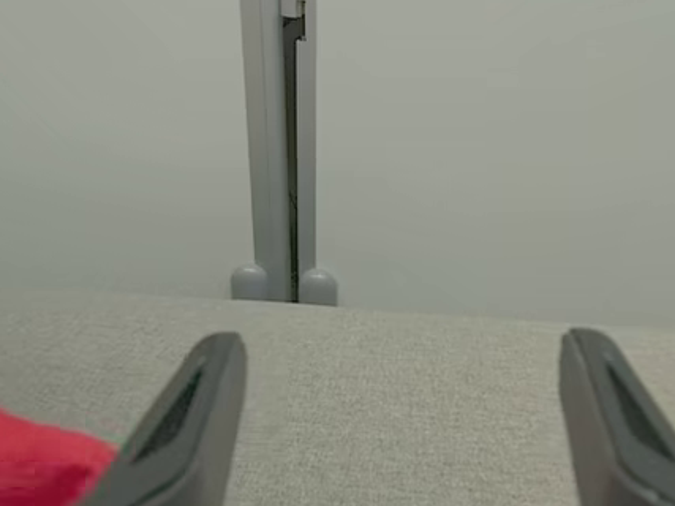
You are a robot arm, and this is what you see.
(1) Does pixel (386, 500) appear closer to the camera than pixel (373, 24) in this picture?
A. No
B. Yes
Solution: B. Yes
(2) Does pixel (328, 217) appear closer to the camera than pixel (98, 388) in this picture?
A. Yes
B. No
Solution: B. No
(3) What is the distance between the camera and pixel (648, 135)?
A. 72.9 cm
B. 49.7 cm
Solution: A. 72.9 cm
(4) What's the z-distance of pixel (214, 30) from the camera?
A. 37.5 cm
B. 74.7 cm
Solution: B. 74.7 cm
